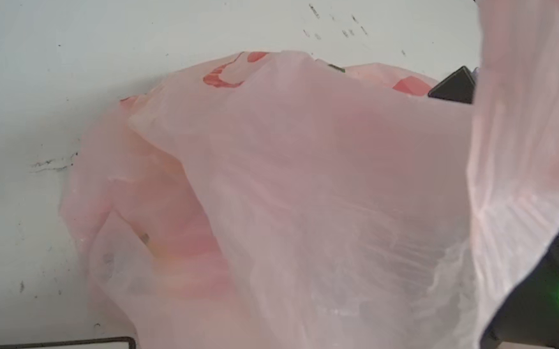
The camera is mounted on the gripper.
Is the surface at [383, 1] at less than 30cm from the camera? No.
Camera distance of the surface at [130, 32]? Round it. Around 39cm.
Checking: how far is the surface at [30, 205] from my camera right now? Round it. Around 28cm.
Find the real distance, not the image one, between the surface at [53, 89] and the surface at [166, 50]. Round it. Around 10cm.
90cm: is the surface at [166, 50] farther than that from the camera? No.
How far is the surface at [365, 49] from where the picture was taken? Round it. Around 49cm.
